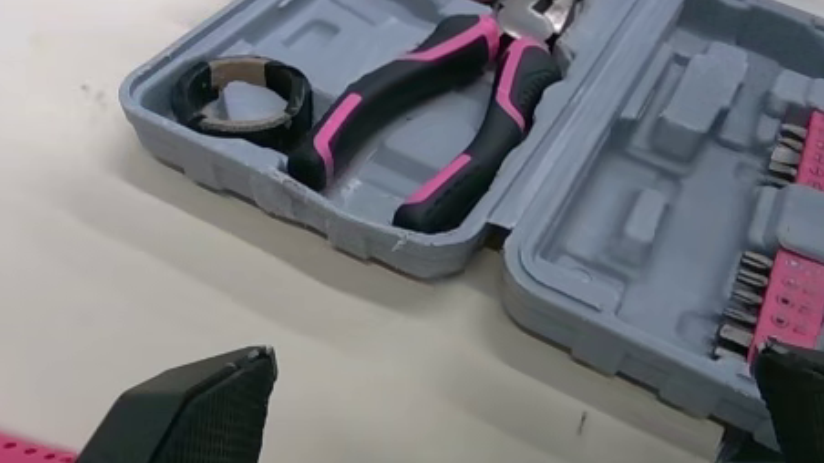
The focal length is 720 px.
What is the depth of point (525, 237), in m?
0.195
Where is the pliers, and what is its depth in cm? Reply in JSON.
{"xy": [518, 37], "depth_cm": 26.4}
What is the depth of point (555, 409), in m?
0.184
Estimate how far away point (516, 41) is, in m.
0.255
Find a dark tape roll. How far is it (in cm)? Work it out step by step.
Position in the image: (201, 82)
Edges: (175, 82), (310, 113)
Size in pixels = sqrt((310 - 175)**2 + (113 - 82)**2) = 139 px
Actual size ~ 4.4 cm
Depth = focal length * actual size / size in pixels = 720 * 4.4 / 139 = 22.8 cm
